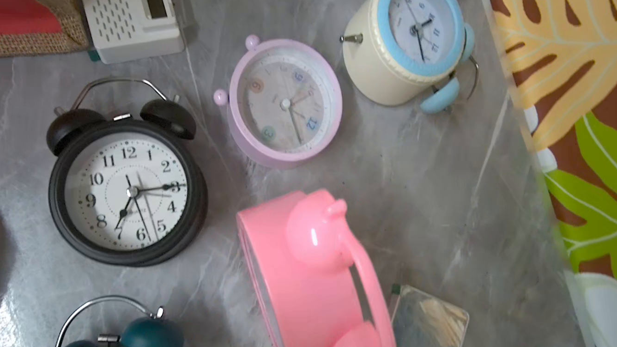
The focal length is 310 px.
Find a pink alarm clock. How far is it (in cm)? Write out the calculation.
Location: (284, 96)
Endpoints: (232, 75), (334, 135)
Size in the image = √((334 − 232)² + (135 − 75)²) = 118 px
True size ≈ 8.2 cm
Distance = focal length × true size ÷ size in the image = 310 × 8.2 ÷ 118 = 21.5 cm
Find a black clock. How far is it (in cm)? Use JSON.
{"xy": [127, 185], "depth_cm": 19.2}
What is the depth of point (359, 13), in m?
0.251
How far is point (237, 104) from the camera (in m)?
0.217
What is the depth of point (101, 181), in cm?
18.9
